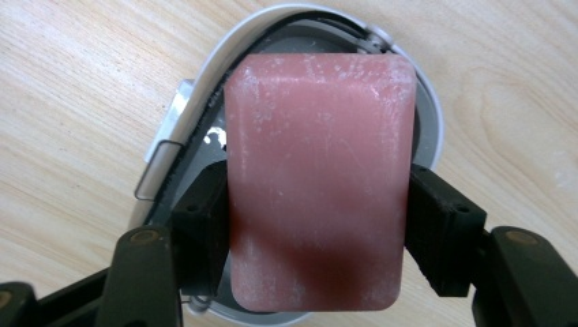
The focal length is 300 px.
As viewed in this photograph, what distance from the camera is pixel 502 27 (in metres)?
0.136

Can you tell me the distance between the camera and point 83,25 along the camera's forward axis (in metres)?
0.134

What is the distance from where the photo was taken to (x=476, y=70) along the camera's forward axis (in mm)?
142

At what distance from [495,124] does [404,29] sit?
70mm

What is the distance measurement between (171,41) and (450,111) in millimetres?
140

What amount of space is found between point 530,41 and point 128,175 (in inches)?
8.29

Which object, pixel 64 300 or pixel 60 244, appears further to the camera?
pixel 60 244

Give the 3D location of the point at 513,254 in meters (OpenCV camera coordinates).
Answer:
(0.047, 0.019, 0.061)

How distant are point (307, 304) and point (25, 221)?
17.6 centimetres

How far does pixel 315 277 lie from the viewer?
8.5 cm

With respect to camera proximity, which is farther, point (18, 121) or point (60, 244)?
point (60, 244)

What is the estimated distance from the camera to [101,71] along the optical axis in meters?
0.141

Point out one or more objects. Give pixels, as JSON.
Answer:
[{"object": "pink soap bar", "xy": [321, 177]}, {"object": "grey oval soap dish", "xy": [431, 116]}]

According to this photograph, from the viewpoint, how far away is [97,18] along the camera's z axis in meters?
0.133

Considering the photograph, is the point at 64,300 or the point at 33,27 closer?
the point at 64,300

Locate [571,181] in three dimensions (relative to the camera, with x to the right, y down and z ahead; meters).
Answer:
(0.157, 0.010, 0.163)

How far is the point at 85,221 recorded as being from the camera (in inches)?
6.63

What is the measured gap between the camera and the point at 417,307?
0.633 feet
